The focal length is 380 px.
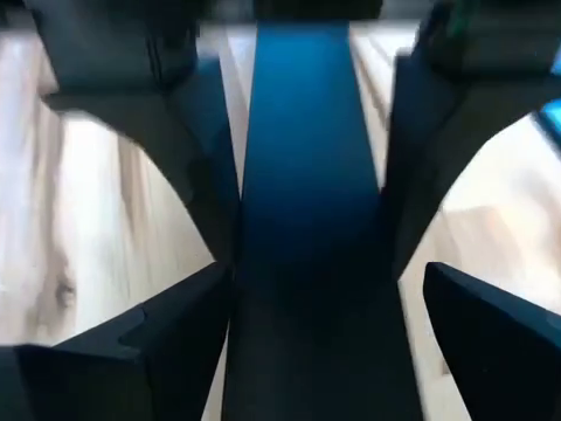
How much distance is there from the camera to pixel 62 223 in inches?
6.56

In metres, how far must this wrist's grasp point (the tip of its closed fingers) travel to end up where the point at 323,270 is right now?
0.007

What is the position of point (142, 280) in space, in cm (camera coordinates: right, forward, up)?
(-5.6, 15.7, -2.9)

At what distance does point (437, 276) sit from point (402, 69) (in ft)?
0.211

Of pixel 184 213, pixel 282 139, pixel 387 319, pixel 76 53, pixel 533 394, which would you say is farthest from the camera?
pixel 184 213

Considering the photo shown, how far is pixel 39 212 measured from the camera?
0.168 meters

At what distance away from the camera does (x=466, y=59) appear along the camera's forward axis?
8.1 cm

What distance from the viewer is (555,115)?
24.1 cm

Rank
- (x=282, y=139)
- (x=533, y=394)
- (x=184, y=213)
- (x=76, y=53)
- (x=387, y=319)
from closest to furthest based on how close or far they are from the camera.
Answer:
1. (x=533, y=394)
2. (x=76, y=53)
3. (x=387, y=319)
4. (x=282, y=139)
5. (x=184, y=213)

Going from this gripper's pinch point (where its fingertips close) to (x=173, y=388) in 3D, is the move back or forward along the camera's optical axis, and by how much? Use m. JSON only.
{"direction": "back", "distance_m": 0.041}

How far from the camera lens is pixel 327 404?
0.306ft

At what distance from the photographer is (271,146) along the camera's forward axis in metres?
0.150

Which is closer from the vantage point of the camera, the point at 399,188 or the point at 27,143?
the point at 399,188

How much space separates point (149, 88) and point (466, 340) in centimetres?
9.0

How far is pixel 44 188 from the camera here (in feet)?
0.574

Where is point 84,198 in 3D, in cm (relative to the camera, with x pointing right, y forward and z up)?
(-8.8, 17.5, 0.5)

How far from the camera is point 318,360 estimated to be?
99 mm

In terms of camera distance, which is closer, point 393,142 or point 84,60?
point 84,60

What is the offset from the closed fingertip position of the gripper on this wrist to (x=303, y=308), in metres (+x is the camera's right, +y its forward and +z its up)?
(-0.008, -0.001, -0.008)

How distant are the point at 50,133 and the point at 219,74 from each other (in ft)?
0.375

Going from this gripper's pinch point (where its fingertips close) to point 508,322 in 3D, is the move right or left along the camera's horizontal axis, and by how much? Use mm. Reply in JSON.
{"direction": "right", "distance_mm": 28}

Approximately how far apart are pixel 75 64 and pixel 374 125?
0.174 meters

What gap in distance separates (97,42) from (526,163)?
0.232 meters

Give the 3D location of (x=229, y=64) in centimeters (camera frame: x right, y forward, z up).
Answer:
(-3.1, 23.1, 8.8)

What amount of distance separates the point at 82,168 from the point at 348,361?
15.2cm

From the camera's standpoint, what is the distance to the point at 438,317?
95mm

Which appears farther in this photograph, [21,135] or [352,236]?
[21,135]
